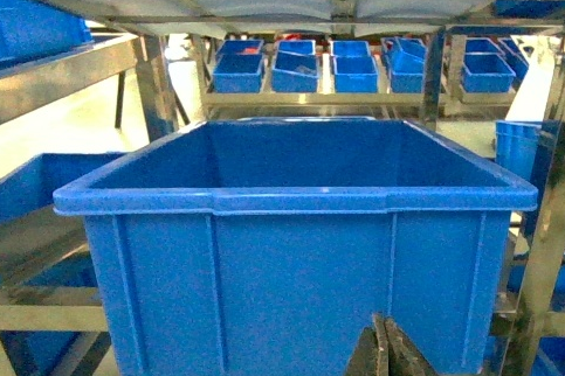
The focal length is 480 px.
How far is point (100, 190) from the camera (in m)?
0.330
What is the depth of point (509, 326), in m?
0.546
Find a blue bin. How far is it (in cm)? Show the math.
Position in the image: (303, 228)
Opposite edges: (92, 255), (504, 242)
Size in pixels = √((504 - 92)² + (255 - 242)²) = 412 px
Real size ≈ 30.5 cm
Depth = focal length · real size / size in pixels = 480 · 30.5 / 412 = 35.5 cm
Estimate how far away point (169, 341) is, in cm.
37.7
